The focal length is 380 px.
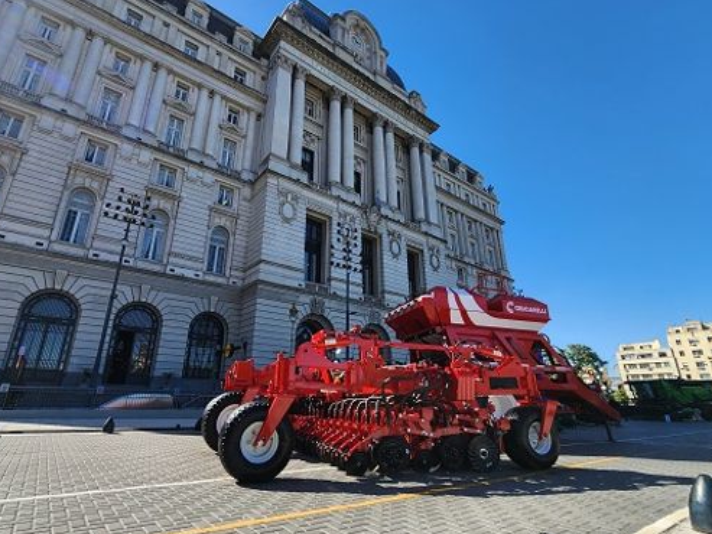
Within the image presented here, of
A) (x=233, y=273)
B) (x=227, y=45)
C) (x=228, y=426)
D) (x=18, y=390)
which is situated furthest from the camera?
(x=227, y=45)

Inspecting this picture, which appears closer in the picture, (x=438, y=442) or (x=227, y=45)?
(x=438, y=442)

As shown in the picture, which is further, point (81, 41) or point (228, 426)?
point (81, 41)

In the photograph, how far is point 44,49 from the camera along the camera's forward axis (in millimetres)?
21377

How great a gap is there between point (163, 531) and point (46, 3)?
31.0 metres

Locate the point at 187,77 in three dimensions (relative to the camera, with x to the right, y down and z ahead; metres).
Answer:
(-12.21, -13.67, 26.68)

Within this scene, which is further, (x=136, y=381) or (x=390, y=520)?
(x=136, y=381)

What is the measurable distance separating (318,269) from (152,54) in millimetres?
18768

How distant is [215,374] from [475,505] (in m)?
20.2

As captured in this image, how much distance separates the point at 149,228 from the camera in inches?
871

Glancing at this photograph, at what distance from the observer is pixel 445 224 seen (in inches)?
1856

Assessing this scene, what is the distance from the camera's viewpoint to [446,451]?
6837 mm

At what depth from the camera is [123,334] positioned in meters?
20.0

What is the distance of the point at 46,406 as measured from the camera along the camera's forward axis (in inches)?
562

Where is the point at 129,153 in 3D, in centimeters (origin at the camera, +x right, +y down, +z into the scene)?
(-1373, -685, 2221)

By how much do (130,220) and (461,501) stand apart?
20119 mm

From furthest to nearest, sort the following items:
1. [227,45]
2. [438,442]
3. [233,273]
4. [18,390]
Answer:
[227,45]
[233,273]
[18,390]
[438,442]

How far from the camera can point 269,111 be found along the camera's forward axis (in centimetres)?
2898

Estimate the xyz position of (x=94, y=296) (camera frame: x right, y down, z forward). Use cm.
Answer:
(-1359, 153, 1897)

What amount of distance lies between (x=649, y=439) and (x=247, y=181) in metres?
25.3

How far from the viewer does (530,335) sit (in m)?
13.3

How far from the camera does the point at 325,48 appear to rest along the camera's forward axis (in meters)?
32.2

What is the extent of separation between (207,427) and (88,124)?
2139 centimetres
